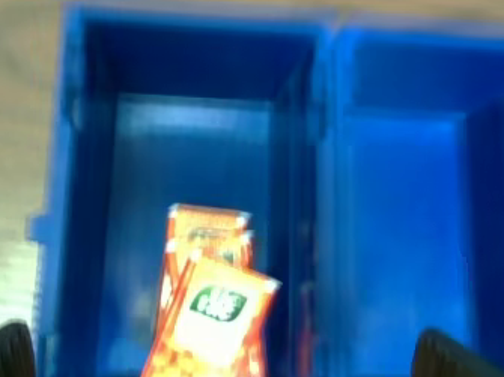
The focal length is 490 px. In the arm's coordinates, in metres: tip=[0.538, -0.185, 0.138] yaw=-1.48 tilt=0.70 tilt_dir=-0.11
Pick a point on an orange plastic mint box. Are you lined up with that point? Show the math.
Orange plastic mint box: pixel (217, 313)
Going straight down, the gripper lands at: (189, 321)
Gap right in the picture ≈ 0.010 m
Gap up in the picture ≈ 0.003 m
Picture right, in the arm's axes = (cos(yaw), sin(yaw)) = (cos(-1.48), sin(-1.48)) = (0.091, -0.996)
Picture up, in the arm's axes = (-sin(yaw), cos(yaw)) = (0.996, 0.091)
Move = gap right × picture right + gap up × picture up = 0.010 × (0.091, -0.996) + 0.003 × (0.996, 0.091) = (0.004, -0.010) m
Goal = tip + move = (0.538, -0.185) + (0.004, -0.010) = (0.542, -0.195) m
Distance to move = √(0.004² + (-0.010)²) = 0.011 m
Lined up (within 0.02 m)? 0.011 < 0.02, so yes
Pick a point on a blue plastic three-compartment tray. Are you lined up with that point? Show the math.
Blue plastic three-compartment tray: pixel (461, 168)
Going straight down, the gripper lands at: (189, 321)
Gap right in the picture ≈ 0.139 m
Gap up in the picture ≈ 0.075 m
Picture right, in the arm's axes = (cos(yaw), sin(yaw)) = (cos(-1.48), sin(-1.48)) = (0.091, -0.996)
Picture up, in the arm's axes = (-sin(yaw), cos(yaw)) = (0.996, 0.091)
Move = gap right × picture right + gap up × picture up = 0.139 × (0.091, -0.996) + 0.075 × (0.996, 0.091) = (0.087, -0.132) m
Goal = tip + move = (0.538, -0.185) + (0.087, -0.132) = (0.625, -0.317) m
Distance to move = √(0.087² + (-0.132)²) = 0.158 m
Lined up (within 0.02 m)? 0.158 ≥ 0.02, so no
